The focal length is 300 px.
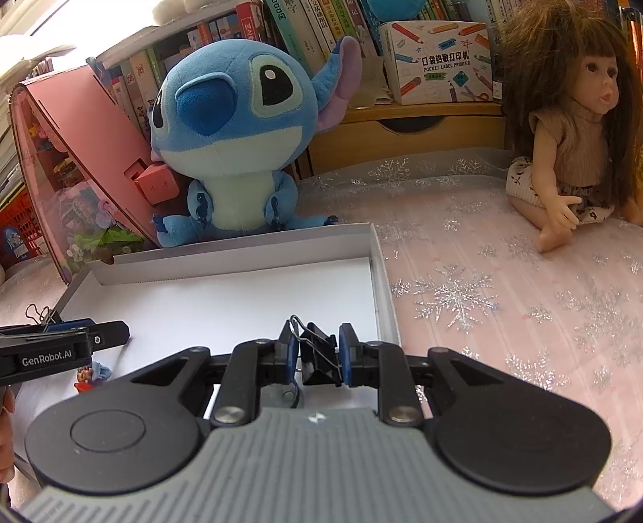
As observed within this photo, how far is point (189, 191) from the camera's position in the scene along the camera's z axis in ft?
0.793

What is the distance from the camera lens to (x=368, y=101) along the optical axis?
29.8cm

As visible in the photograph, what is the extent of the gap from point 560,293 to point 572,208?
7.1 centimetres

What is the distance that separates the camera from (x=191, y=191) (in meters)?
0.239

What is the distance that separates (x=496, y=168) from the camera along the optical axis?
28.1cm

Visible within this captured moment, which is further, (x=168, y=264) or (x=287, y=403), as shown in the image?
(x=168, y=264)

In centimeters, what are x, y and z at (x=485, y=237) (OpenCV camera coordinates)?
(14.1, -1.5, 22.5)

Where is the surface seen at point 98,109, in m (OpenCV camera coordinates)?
(-0.230, -0.153, 0.221)

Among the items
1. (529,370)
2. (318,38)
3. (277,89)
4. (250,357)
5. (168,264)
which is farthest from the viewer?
(318,38)

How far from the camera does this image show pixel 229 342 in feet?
0.621

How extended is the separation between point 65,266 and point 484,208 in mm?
471

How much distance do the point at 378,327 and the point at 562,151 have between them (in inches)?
9.48

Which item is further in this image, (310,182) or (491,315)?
(310,182)

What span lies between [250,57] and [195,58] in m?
0.046

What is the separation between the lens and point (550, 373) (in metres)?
0.126

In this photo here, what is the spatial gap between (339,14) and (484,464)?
395mm

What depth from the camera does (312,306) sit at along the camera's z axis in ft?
0.663

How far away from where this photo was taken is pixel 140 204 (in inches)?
9.88

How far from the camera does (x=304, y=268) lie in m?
0.232

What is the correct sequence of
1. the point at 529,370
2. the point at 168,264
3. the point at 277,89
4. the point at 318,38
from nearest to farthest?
the point at 529,370 → the point at 277,89 → the point at 168,264 → the point at 318,38

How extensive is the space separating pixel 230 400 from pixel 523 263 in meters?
0.226

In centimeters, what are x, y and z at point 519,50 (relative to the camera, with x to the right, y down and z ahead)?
(17.4, -17.8, 16.7)

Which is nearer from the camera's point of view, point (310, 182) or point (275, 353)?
point (275, 353)
